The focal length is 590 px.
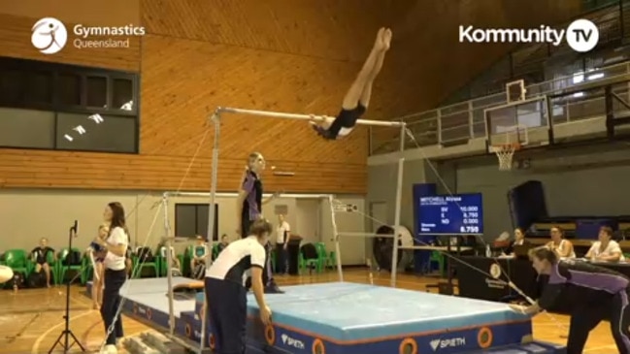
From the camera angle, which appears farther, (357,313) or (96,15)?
(96,15)

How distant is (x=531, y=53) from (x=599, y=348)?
11939mm

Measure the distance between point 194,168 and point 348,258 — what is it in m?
5.45

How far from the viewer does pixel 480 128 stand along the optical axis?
1422 centimetres

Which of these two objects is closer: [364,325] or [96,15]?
[364,325]

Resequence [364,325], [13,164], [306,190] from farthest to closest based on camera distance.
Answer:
[306,190] → [13,164] → [364,325]

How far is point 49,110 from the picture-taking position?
13688mm

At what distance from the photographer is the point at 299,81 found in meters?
16.9

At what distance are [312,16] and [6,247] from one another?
10167 mm

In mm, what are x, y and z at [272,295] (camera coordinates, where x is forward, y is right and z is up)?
(6270, -455, -1263)

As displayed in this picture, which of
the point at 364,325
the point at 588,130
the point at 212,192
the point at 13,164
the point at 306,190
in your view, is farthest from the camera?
the point at 306,190

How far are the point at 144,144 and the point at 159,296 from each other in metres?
6.40

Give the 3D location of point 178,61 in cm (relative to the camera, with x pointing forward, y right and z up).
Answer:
(1526, -355, 300)

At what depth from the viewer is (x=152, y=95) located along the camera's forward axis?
14891mm

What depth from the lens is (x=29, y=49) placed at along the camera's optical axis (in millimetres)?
13539

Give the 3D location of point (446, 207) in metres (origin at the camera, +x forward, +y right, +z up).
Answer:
(12.52, 2.79, -0.64)

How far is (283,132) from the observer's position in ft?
54.5

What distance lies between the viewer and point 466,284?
995 centimetres

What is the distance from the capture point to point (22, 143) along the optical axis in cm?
1342

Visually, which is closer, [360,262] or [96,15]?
[96,15]

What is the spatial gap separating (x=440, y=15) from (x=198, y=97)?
8.17 metres

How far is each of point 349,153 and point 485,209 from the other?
14.4ft

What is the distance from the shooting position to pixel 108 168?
1427cm
